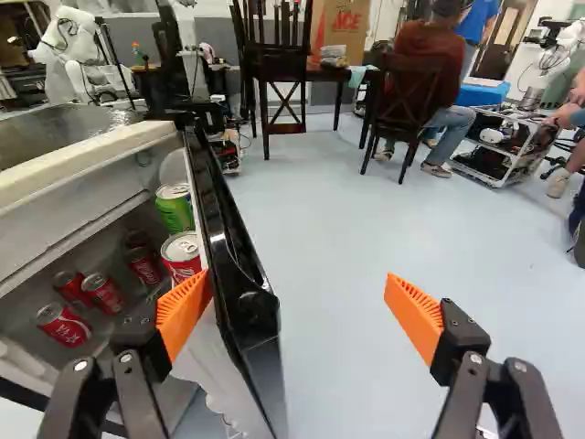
The drink can at 98,285 would end up on which side, right or left, if the picture were turned through 180°?
right
Is a left pan the correct fix for the drink can at 98,285 being off-centre?
yes
In a right-to-left scan of the image, is the red can at 66,281 met after or before the midpoint?
after
Mirror this picture across its vertical midline: is the red can at 66,281 now right or left of centre?
right
